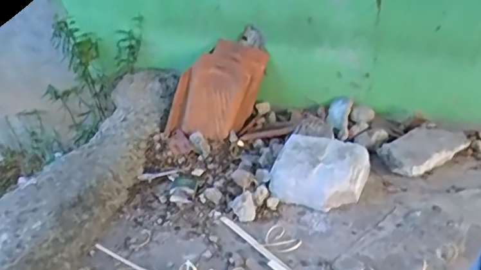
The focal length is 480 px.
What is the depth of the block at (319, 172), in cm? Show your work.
Edge pixels: (270, 172), (369, 172)
True size ≈ 27.5 cm
Size in the image = 369 - 270 = 99 px
Depth = focal length × true size / size in the image = 480 × 27.5 / 99 = 133.3 cm
